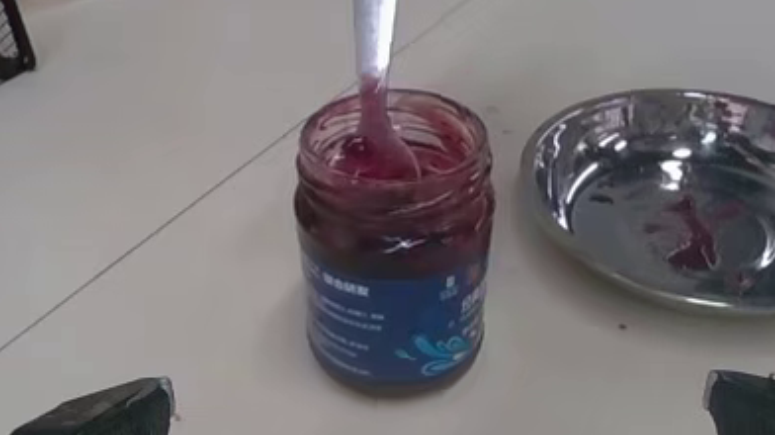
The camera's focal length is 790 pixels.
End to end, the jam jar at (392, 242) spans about 9.0 cm.
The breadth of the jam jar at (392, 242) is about 5.4 cm.
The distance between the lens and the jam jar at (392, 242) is 21.3 cm.
